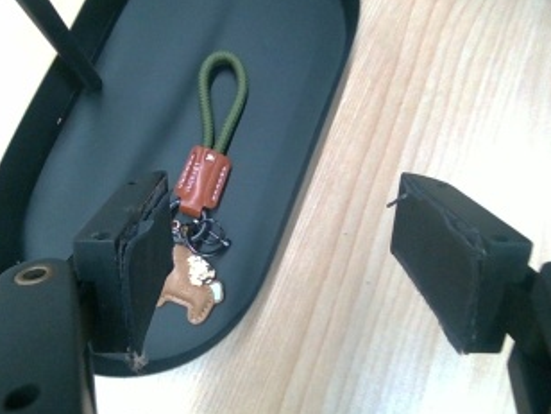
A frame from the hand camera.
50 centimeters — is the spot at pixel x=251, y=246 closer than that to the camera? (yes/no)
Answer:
Yes
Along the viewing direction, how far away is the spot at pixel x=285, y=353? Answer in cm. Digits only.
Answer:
22.5
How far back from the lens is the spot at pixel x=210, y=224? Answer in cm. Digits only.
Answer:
23.1
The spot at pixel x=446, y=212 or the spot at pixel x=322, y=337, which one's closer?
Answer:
spot at pixel x=446, y=212
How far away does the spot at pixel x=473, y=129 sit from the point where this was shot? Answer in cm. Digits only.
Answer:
25.6
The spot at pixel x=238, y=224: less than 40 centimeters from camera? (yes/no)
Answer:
Yes
